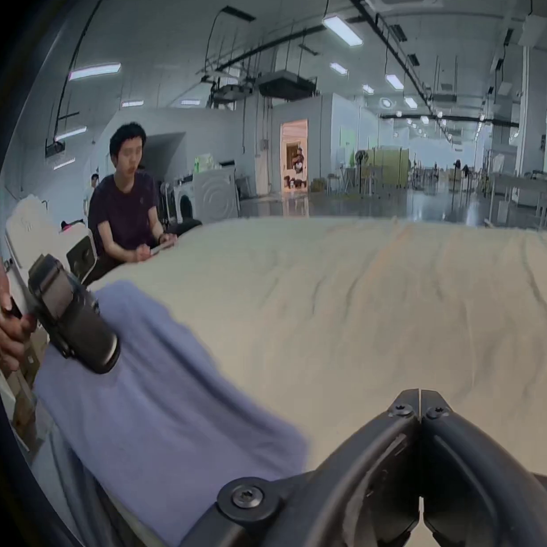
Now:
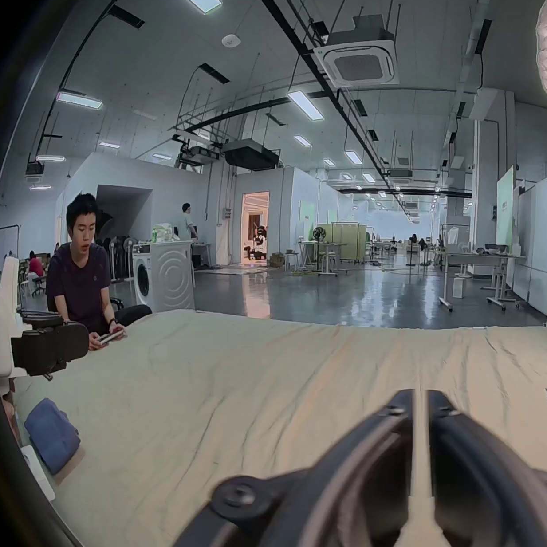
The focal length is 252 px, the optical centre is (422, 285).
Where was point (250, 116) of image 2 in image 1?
[283, 47]
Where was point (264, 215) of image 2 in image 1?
[302, 143]
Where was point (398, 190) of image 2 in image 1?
[441, 117]
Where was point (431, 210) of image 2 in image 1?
[475, 139]
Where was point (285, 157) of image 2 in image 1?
[322, 85]
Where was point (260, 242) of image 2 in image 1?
[299, 171]
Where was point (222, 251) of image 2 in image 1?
[262, 181]
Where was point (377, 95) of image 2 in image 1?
[418, 20]
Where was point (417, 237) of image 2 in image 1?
[461, 163]
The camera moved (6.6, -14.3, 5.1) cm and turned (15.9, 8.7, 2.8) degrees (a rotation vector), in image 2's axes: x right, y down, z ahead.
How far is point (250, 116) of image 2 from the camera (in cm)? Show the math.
In image 1: (283, 47)
Lens distortion: too large to triangulate
Depth by eye ≈ 491.0 cm
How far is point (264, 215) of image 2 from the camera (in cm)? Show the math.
In image 1: (302, 143)
Lens distortion: too large to triangulate
Depth by eye ≈ 626.1 cm
